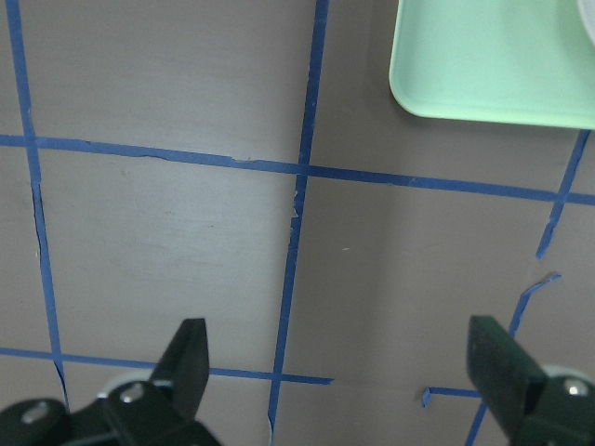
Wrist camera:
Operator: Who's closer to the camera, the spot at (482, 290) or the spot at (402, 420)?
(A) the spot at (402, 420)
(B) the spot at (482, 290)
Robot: B
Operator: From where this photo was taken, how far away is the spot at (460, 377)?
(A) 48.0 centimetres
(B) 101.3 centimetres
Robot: A
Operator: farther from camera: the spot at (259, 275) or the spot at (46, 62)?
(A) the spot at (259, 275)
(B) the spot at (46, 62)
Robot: A
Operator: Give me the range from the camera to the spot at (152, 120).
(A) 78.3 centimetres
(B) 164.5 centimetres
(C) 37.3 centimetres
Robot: C
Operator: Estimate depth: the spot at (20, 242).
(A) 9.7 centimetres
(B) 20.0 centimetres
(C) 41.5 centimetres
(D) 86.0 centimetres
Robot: C
